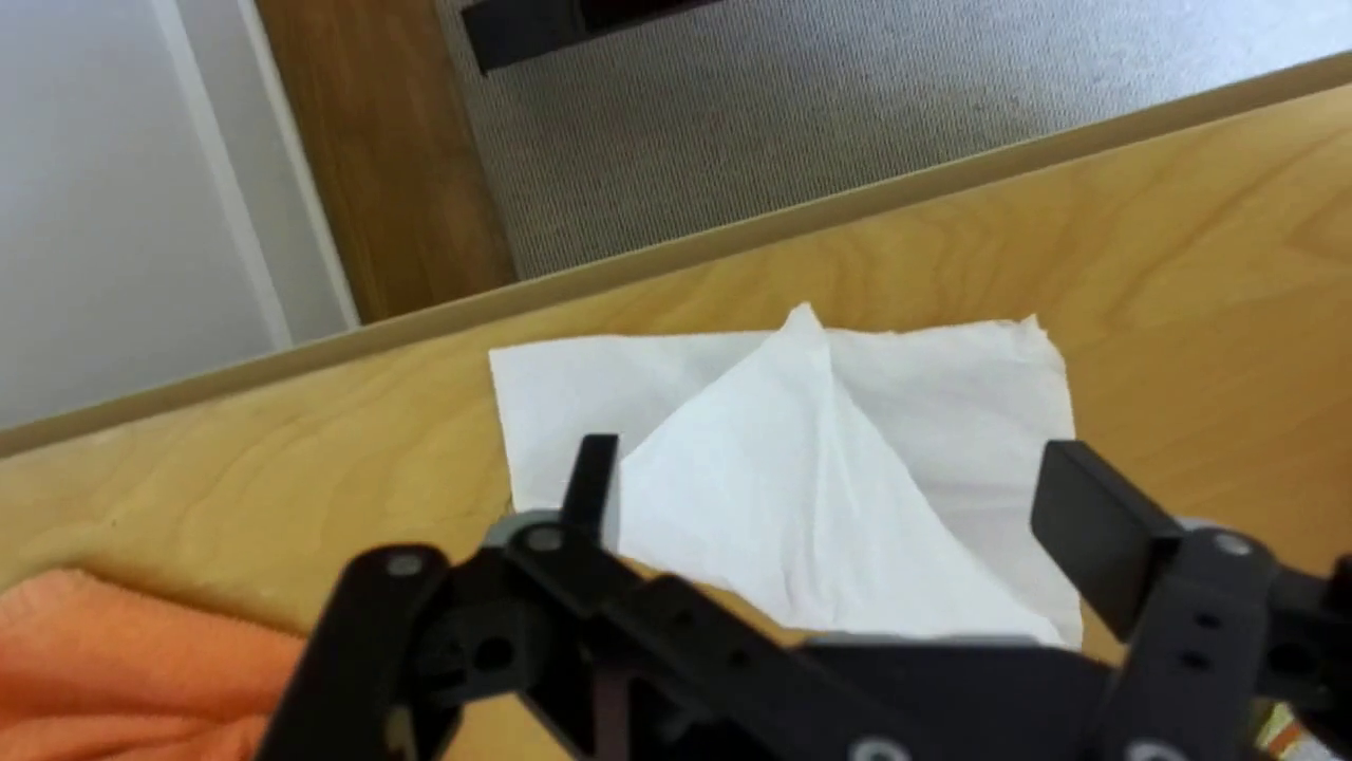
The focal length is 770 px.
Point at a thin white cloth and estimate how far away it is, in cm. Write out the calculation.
Position in the image: (832, 447)
Edges: (778, 623), (795, 309)
Size in pixels = sqrt((795 - 778)**2 + (623 - 309)**2) = 314 px
Physical size ~ 12.2 cm
Distance from the camera = focal length * physical size / size in pixels = 770 * 12.2 / 314 = 29.9 cm
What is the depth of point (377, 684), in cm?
8.5
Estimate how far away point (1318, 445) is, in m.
0.291
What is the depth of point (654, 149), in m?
1.011
